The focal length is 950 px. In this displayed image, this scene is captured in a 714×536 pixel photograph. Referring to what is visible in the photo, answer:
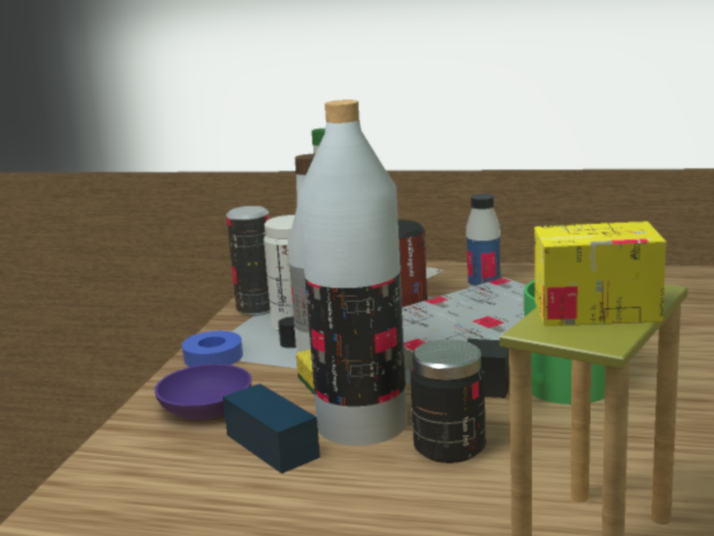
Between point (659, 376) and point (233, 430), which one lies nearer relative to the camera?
point (659, 376)

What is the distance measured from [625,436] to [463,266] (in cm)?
75.9

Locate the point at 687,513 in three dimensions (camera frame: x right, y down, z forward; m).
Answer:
(0.260, 0.193, 0.746)

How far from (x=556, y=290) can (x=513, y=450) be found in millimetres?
116

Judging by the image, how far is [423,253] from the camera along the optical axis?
1167 millimetres

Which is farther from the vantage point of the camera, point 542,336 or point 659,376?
point 659,376

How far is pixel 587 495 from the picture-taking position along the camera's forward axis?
77.0 centimetres

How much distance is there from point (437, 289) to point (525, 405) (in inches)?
25.08

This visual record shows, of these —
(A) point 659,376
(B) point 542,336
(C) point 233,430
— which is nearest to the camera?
(B) point 542,336

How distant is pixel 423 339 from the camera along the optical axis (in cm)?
104.9

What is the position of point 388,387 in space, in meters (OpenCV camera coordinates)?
(0.029, 0.110, 0.873)

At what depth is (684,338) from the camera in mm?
1071

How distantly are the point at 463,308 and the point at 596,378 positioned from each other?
23.6cm

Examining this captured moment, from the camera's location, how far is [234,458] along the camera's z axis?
87.1 cm

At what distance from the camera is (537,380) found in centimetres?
92.9

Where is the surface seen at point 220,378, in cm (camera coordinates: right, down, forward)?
(-14.4, 11.7, 100.5)

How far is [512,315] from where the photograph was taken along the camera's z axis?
3.613ft

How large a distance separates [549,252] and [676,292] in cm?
12.5

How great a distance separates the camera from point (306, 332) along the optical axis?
3.433 feet

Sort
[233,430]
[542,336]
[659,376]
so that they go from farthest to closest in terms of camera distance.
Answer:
[233,430]
[659,376]
[542,336]

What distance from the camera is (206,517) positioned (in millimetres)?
782

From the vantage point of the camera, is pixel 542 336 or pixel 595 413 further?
pixel 595 413

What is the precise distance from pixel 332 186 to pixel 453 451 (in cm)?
25.3
